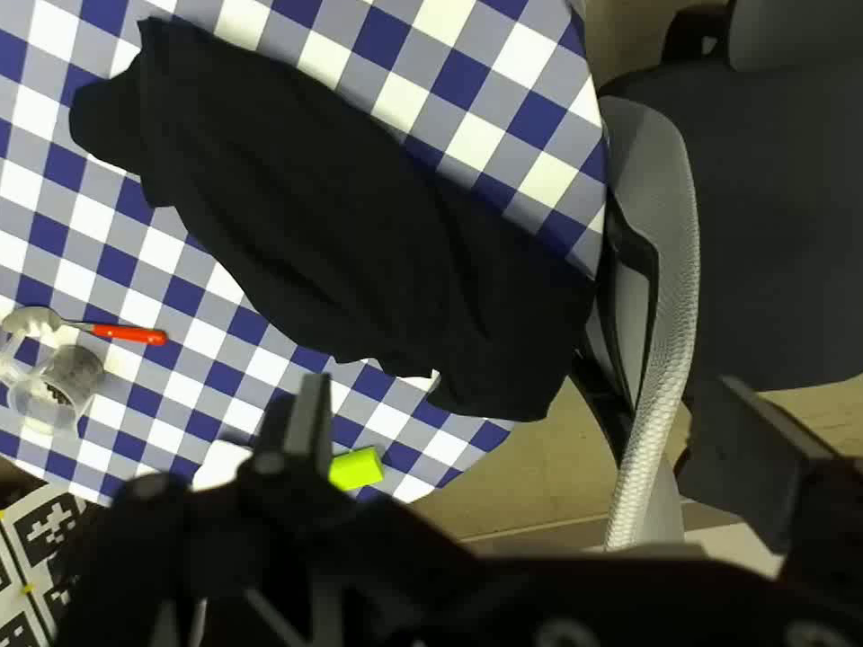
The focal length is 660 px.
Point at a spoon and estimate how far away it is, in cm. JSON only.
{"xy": [27, 320], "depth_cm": 76.5}
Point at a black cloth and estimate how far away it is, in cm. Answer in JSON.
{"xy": [378, 263], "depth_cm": 65.1}
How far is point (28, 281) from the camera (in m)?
0.761
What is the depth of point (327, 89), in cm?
60.2
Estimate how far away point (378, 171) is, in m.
0.622
